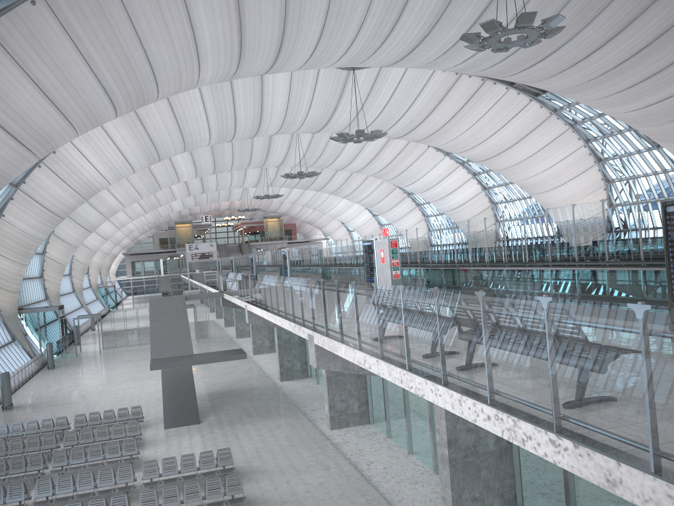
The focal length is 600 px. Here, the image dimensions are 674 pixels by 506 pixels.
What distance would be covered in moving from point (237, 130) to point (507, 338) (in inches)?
1704

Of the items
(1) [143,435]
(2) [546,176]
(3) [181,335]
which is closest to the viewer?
(1) [143,435]

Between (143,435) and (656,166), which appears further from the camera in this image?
(656,166)

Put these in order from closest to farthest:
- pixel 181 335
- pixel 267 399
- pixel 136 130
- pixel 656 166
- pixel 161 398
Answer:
pixel 181 335
pixel 267 399
pixel 161 398
pixel 136 130
pixel 656 166

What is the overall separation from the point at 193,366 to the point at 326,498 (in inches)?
952

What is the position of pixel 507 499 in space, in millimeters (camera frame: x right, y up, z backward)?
(3760, -5438, -13281)

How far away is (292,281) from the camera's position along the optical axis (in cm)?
1362

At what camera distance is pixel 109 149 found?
41.0 meters

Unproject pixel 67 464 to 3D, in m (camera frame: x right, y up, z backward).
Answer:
(-8.82, -6.91, -19.67)

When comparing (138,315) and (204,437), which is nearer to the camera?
(204,437)

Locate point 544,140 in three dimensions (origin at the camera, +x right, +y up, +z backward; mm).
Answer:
(17229, 9376, -50144)

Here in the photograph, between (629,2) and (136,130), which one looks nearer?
(629,2)

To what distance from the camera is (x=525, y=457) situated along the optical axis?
12929 millimetres

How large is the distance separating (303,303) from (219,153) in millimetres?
50651

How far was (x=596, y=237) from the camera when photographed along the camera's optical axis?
13008 millimetres

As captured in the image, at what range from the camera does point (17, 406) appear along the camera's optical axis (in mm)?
30684

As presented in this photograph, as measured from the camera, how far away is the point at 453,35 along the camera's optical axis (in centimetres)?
3069

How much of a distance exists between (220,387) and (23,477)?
13157 millimetres

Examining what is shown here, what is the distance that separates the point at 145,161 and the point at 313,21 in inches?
885

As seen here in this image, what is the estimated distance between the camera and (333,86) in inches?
1716

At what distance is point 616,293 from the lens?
10.5 meters

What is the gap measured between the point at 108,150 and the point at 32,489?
28137 millimetres

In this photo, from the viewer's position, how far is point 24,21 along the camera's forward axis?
21018mm
